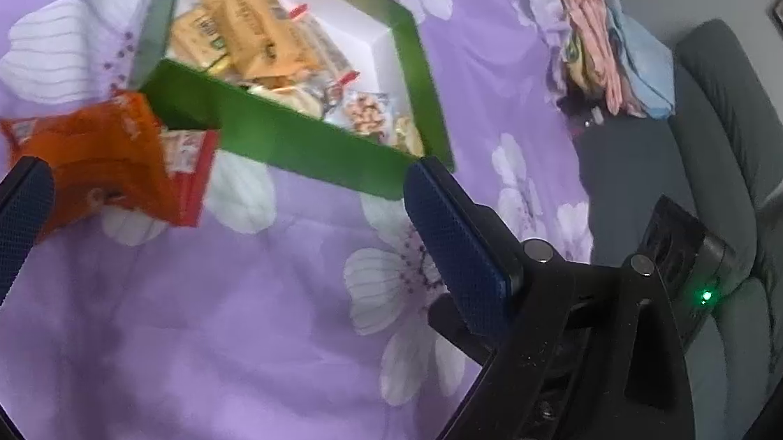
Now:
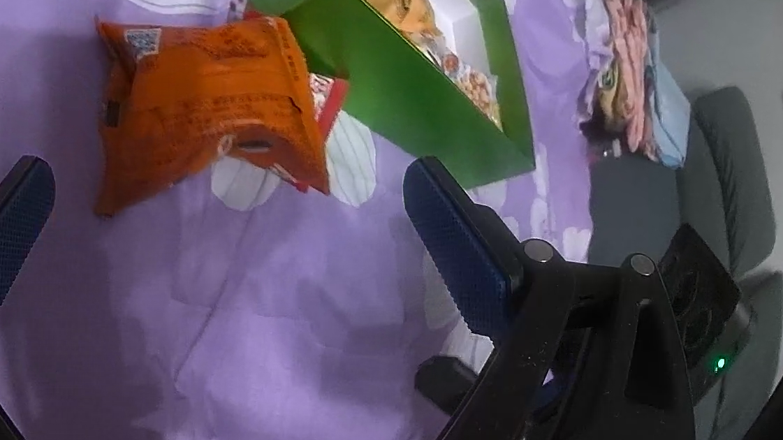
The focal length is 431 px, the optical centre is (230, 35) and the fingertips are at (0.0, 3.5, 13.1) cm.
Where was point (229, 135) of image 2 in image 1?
[96, 190]
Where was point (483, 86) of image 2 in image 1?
[374, 107]
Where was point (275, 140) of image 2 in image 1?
[124, 191]
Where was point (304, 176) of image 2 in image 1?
[162, 216]
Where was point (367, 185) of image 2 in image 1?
[265, 214]
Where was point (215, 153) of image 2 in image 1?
[87, 205]
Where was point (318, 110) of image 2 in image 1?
[188, 159]
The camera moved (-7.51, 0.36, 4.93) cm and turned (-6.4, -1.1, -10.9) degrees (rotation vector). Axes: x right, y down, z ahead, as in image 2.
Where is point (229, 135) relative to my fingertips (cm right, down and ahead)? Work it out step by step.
In image 1: (96, 190)
Lens distortion: too large to triangulate
Estimated depth ~ 13.8 cm
Right of the camera = (x - centre x) * depth / focal length = (229 - 230) * 13.8 / 431 = 0.0 cm
Down from the camera = (y - centre y) * depth / focal length = (135 - 35) * 13.8 / 431 = 3.2 cm
Offset = (right, down, depth) - fingertips = (0.0, 3.2, 13.8) - (0.0, 3.5, 13.1) = (0.0, -0.3, 0.7) cm
Would closing now pinch that exact spot? maybe
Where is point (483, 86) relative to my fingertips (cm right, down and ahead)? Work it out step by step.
In image 1: (374, 107)
Lens distortion: too large to triangulate
Estimated depth ~ 27.4 cm
Right of the camera ~ 18.4 cm
Down from the camera ~ 3.8 cm
Offset = (right, down, depth) - fingertips = (18.4, 3.8, 27.4) - (0.0, 3.5, 13.1) = (18.4, 0.3, 14.3) cm
Would closing now pinch that exact spot? no
